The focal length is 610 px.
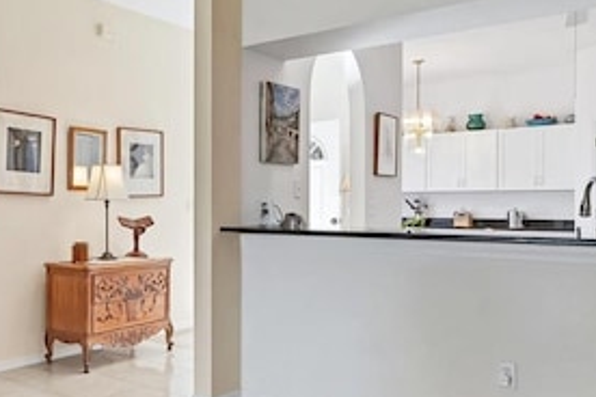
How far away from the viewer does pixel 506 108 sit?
8.53m

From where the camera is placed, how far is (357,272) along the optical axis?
11.5ft

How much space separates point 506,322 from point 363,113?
2594 mm

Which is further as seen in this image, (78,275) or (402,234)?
(78,275)

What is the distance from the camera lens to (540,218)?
835 cm

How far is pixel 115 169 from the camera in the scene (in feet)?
14.9

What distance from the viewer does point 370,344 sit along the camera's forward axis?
347 centimetres

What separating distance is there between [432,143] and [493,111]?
0.79 metres

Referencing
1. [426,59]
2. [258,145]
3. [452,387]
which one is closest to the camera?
[452,387]

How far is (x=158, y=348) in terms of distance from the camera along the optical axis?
5061mm

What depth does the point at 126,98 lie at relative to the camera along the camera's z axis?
5187 millimetres

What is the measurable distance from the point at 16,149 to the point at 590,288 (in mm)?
3536

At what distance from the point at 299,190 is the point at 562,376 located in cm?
194

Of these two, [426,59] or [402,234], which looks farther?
[426,59]

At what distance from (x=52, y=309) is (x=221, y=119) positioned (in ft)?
6.63

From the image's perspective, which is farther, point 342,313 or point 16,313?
point 16,313

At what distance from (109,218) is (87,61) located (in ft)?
4.37

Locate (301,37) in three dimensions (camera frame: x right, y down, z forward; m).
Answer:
(-0.02, -0.94, 3.74)

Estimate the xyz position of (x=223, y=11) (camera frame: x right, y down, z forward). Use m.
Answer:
(-0.47, -1.12, 3.73)

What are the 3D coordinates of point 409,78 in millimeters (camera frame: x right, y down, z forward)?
(1302, -1517, 8488)

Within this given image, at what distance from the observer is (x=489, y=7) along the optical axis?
11.0 feet

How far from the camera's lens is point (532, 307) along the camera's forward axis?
314cm

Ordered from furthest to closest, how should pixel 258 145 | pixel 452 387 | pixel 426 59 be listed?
pixel 426 59
pixel 258 145
pixel 452 387
